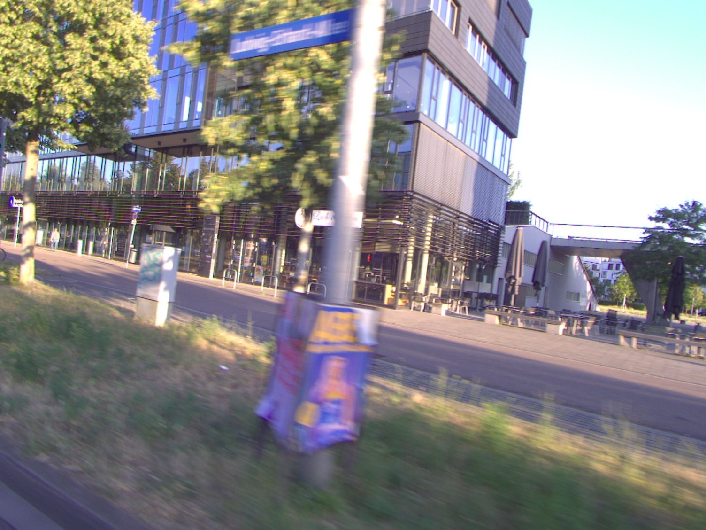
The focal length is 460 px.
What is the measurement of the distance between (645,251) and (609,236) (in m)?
2.77

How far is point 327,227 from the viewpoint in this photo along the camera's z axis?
9.77 feet

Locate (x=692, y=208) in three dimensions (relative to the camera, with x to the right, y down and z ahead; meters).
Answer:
(21.08, -3.35, 28.85)

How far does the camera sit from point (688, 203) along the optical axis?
2961 cm

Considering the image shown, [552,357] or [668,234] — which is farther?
[668,234]

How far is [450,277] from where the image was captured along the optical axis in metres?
24.3

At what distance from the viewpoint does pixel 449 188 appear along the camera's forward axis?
76.2 ft

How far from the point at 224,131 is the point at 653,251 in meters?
33.5

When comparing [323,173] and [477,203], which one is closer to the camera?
[323,173]

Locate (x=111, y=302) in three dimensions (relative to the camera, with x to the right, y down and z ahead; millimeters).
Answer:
(-6100, 917, 11656)

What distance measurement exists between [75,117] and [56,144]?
1027 cm

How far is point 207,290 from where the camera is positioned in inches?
772

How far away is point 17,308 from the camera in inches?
288

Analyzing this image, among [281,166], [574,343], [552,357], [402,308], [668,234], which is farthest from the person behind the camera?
[668,234]

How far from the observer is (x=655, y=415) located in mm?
7283

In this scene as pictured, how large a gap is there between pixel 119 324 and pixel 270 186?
4.32m

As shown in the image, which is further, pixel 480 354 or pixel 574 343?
pixel 574 343

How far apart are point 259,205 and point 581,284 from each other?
53539mm

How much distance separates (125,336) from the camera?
677 centimetres

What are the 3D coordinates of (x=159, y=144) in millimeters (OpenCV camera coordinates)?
(-12540, -7519, 30166)

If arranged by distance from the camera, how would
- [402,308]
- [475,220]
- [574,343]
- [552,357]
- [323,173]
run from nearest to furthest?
[323,173] → [552,357] → [574,343] → [402,308] → [475,220]

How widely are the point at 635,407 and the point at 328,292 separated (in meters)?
7.11

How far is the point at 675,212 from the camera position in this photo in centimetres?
2992
